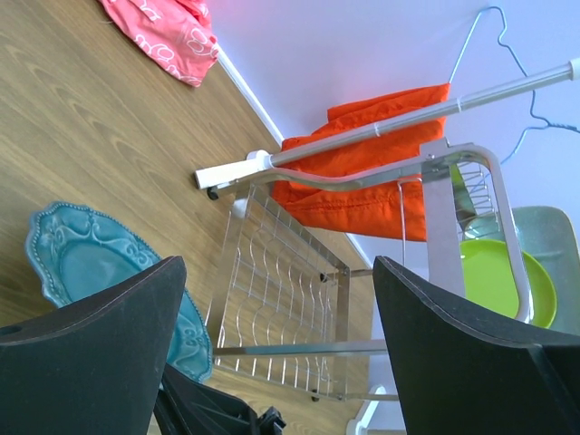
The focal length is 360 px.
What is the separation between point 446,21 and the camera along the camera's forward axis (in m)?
0.588

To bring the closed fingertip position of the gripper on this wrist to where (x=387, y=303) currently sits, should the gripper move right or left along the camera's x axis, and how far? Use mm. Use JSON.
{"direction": "right", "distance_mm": 41}

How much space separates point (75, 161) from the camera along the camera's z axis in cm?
41.5

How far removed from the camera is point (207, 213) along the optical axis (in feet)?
1.907

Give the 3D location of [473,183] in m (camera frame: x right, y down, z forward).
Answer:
(0.255, -0.054, 0.497)

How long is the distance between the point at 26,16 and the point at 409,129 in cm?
53.0

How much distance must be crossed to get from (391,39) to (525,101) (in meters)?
0.281

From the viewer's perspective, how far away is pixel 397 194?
572 millimetres

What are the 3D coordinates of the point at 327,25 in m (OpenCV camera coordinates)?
(0.063, -0.352, 0.632)

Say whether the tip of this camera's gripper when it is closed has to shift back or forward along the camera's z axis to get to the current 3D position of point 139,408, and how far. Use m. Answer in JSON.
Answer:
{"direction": "back", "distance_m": 0.042}

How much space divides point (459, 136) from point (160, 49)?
0.597 metres

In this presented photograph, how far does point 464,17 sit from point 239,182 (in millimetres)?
460

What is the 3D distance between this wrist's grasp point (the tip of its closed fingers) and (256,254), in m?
0.515

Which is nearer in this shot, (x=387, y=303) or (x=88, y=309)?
(x=88, y=309)

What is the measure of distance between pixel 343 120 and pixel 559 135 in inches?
17.16

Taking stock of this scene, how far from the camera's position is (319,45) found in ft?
2.174

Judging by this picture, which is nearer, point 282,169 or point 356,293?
point 282,169

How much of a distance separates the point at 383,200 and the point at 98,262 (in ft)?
1.389

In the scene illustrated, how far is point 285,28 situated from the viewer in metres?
0.650

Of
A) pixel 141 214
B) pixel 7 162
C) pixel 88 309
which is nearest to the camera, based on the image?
pixel 88 309

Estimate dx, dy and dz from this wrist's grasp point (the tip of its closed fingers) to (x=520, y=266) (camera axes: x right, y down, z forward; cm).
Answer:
(18.7, 1.7, 12.9)

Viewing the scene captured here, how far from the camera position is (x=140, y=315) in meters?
0.108

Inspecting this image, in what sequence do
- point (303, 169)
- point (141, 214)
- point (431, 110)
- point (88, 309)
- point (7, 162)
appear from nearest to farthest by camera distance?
point (88, 309)
point (7, 162)
point (141, 214)
point (431, 110)
point (303, 169)

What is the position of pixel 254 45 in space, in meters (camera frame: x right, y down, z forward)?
(-0.074, -0.343, 0.686)

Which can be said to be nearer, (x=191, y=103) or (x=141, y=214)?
(x=141, y=214)

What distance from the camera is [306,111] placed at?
2.536ft

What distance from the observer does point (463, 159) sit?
1.201 feet
